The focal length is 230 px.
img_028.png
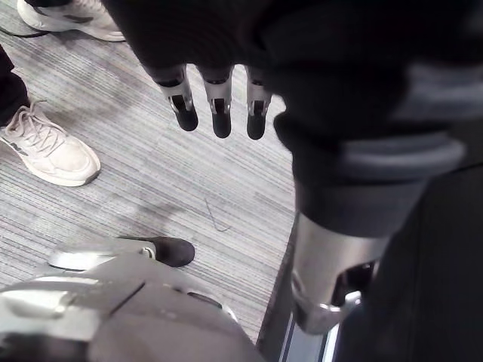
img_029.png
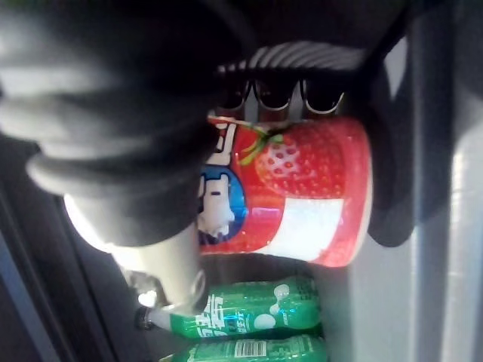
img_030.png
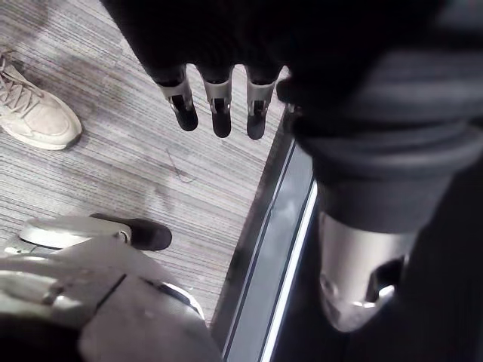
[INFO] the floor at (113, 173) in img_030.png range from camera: 52 centimetres
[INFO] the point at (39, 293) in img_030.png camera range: 12 centimetres
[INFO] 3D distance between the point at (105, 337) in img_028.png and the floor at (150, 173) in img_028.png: 50 centimetres
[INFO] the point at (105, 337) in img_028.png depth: 11 centimetres
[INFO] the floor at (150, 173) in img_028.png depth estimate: 57 centimetres
